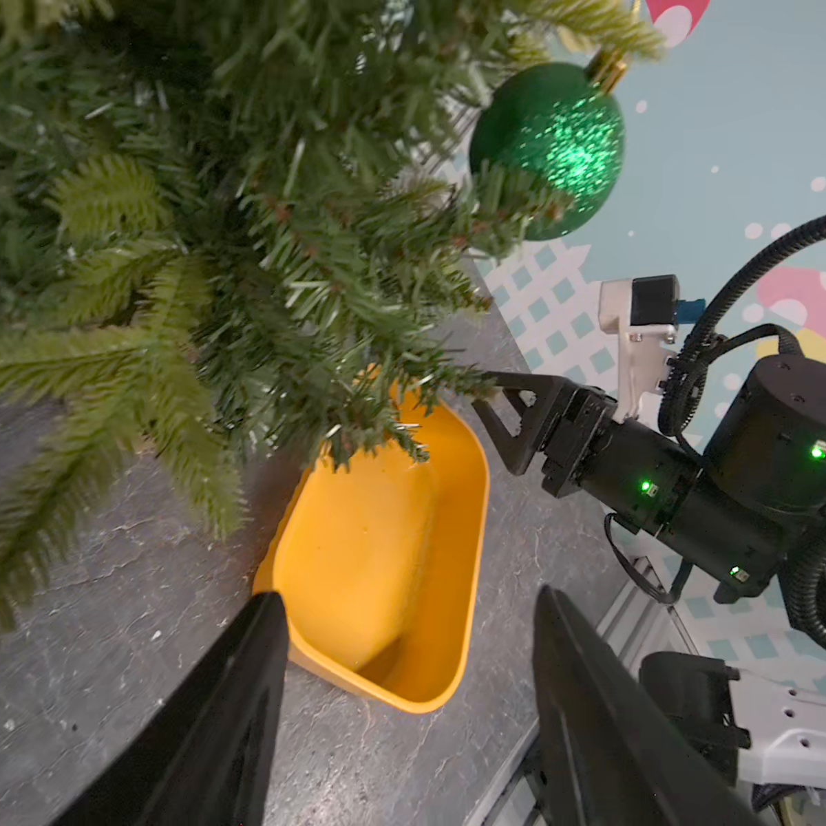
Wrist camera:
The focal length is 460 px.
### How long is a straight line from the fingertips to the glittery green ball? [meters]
0.16

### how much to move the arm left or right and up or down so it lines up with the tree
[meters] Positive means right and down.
(-0.08, -0.06)

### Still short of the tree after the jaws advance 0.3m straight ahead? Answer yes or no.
no

